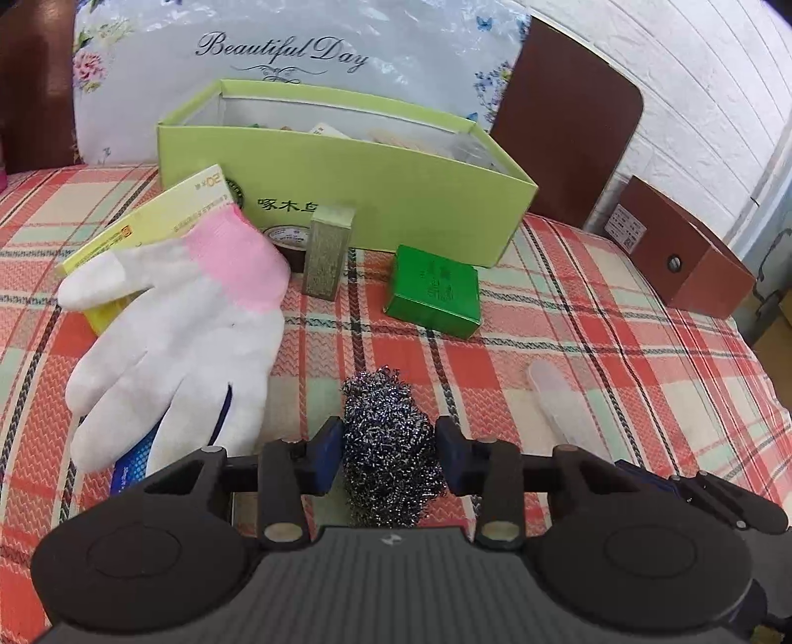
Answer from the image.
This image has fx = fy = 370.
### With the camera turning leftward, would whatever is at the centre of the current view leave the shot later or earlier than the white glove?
earlier

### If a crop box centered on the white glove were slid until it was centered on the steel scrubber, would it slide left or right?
right

